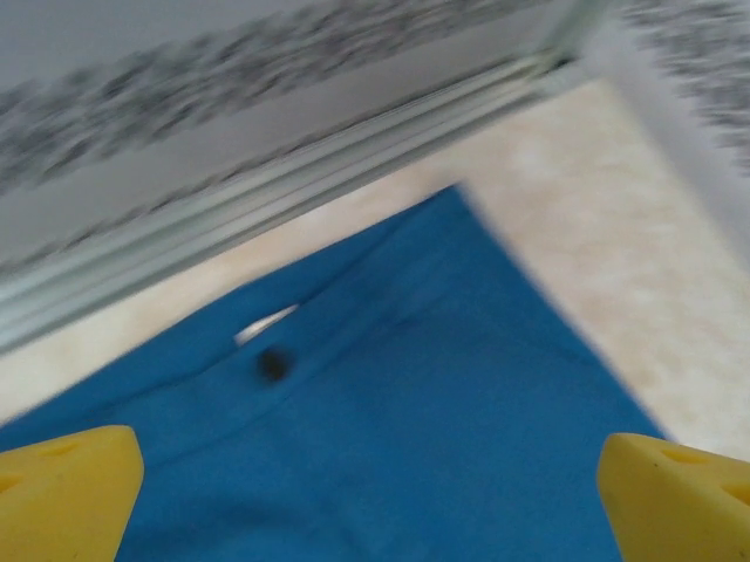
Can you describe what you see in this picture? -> A blue piece of fabric with a small dark spot and a small pale patch lies on a mottled beige surface beside a pale ridged edge, with yellow gripper fingers at the lower left and right.
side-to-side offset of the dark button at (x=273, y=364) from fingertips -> 5.9 centimeters to the left
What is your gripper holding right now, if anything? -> Nothing, it's empty.
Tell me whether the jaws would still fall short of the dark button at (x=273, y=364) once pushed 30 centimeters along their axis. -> No
